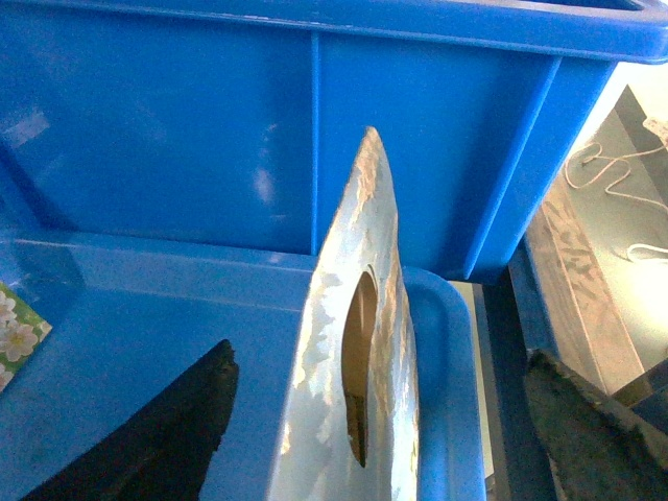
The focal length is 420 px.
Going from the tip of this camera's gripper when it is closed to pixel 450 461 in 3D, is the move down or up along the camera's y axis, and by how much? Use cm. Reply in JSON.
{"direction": "down", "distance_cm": 6.8}

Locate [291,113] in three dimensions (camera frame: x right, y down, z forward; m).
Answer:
(-0.025, -0.069, 0.201)

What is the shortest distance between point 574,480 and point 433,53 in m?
0.161

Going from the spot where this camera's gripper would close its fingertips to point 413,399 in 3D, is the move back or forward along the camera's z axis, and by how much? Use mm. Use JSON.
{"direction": "forward", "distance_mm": 73}

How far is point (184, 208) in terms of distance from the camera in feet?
0.831

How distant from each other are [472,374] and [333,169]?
0.420 feet

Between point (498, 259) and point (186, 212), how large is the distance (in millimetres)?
198

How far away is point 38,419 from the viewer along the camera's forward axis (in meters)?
0.219

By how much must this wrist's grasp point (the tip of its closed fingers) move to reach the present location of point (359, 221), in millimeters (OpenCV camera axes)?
(-5, -31, 0)

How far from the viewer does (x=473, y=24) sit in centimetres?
16.4

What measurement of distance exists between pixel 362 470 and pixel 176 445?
4.2 cm

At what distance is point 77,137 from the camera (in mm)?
223

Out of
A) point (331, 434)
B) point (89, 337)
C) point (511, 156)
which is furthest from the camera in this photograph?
point (89, 337)

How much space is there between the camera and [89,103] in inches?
8.17

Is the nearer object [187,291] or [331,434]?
[331,434]

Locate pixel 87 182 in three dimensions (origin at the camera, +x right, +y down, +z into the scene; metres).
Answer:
(-0.152, -0.044, 0.246)

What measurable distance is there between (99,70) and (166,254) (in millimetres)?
110

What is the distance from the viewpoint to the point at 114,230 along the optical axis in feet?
0.894

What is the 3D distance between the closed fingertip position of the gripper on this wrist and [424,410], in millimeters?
123

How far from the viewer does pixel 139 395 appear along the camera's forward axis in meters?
0.230

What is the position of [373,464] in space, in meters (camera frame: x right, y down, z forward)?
(0.007, 0.052, 0.104)

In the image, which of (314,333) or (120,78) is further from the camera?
(120,78)

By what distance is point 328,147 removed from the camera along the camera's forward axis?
0.214 meters

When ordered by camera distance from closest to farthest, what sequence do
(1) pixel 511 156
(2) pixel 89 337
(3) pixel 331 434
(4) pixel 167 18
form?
(3) pixel 331 434 → (4) pixel 167 18 → (1) pixel 511 156 → (2) pixel 89 337

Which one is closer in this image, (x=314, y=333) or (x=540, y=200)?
(x=314, y=333)

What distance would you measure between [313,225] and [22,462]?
0.627 ft

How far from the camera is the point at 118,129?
0.217m
